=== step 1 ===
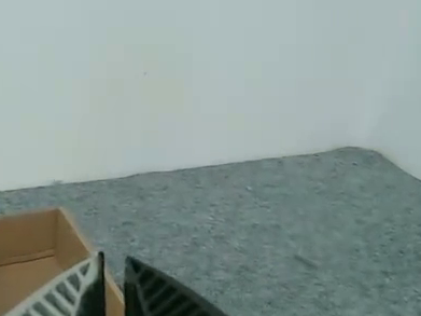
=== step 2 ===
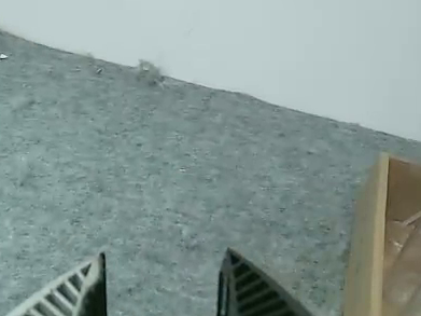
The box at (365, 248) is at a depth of 31 centimetres.
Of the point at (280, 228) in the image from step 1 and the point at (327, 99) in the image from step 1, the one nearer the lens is the point at (280, 228) in the image from step 1.
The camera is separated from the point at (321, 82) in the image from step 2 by 50 centimetres.
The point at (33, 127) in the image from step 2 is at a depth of 42 centimetres.
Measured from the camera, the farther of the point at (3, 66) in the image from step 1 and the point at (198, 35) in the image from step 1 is the point at (198, 35) in the image from step 1.
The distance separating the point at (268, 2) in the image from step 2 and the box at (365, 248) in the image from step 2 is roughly 26 centimetres.
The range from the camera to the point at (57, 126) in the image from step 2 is 43 centimetres.
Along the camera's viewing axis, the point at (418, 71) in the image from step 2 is 46 centimetres out.
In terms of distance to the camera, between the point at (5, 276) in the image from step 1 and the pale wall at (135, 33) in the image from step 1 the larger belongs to the pale wall at (135, 33) in the image from step 1.
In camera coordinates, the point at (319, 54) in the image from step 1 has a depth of 68 centimetres.
